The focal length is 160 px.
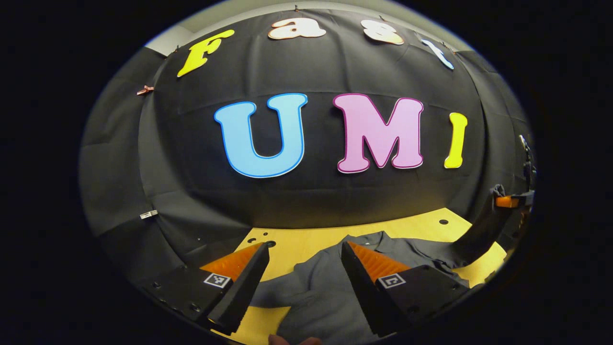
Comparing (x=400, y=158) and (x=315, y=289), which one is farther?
(x=400, y=158)

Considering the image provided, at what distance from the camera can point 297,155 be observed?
0.505 meters

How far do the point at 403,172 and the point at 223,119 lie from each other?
706 millimetres

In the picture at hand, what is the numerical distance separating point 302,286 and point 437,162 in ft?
2.421

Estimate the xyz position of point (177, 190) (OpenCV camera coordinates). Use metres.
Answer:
(-0.620, 0.080, 0.543)

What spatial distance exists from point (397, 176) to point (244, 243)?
730 millimetres

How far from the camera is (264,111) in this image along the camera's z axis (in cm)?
45.4

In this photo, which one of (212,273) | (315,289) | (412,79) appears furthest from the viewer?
(412,79)

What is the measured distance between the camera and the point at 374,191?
552 millimetres

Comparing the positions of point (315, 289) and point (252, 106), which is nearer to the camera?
point (315, 289)

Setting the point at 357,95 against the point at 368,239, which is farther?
the point at 368,239

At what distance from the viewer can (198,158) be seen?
0.513 metres

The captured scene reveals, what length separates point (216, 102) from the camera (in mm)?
435

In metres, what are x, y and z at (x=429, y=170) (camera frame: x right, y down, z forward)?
(0.525, -0.025, 0.496)

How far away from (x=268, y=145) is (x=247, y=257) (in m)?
0.440

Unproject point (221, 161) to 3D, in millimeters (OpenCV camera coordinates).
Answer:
(-324, -64, 518)

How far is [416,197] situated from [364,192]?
277 millimetres

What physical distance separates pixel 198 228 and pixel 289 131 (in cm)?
68.4

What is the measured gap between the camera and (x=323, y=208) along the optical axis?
2.010 feet

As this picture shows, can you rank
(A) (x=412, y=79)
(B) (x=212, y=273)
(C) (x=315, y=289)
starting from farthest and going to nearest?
(A) (x=412, y=79)
(C) (x=315, y=289)
(B) (x=212, y=273)

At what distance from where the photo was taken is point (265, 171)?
524mm

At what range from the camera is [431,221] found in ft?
1.772

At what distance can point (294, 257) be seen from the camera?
0.511 m
